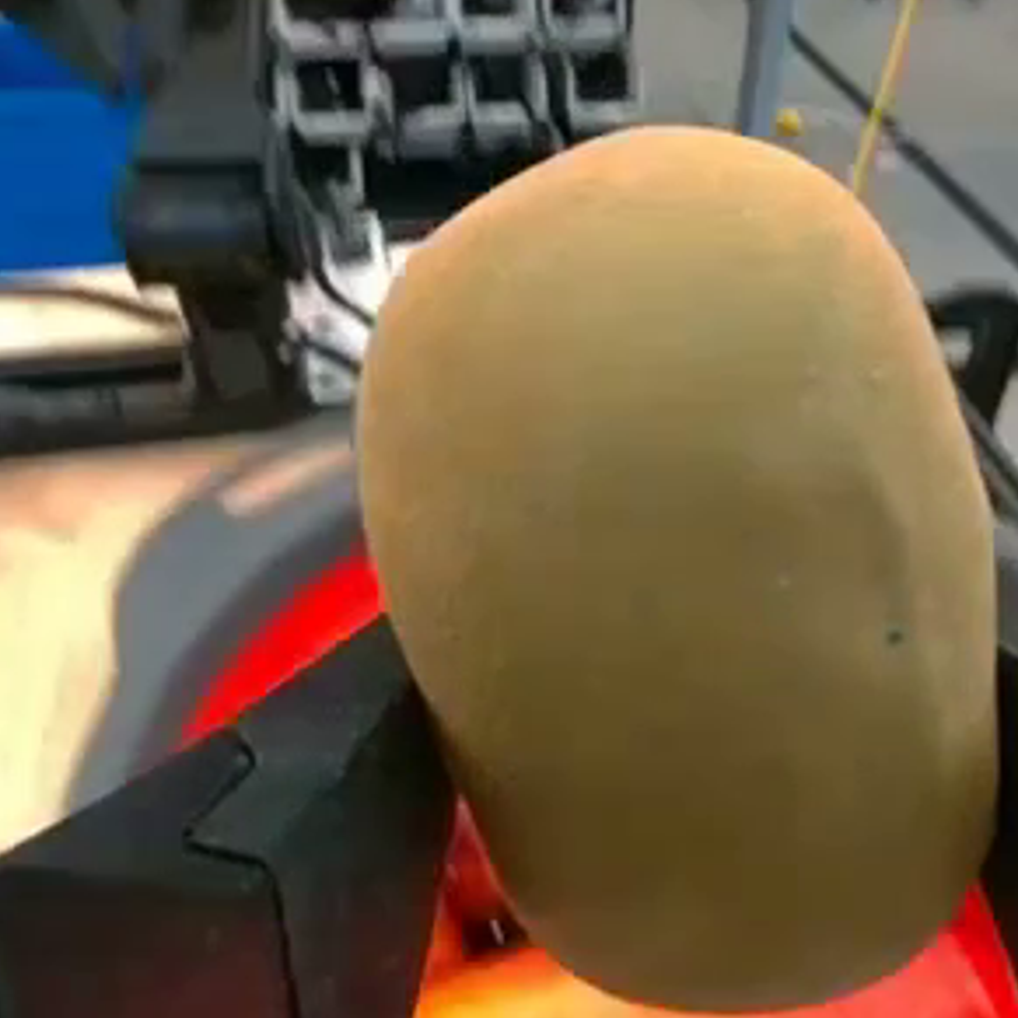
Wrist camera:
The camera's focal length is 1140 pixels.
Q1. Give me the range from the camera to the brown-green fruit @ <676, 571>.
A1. 3.0 inches

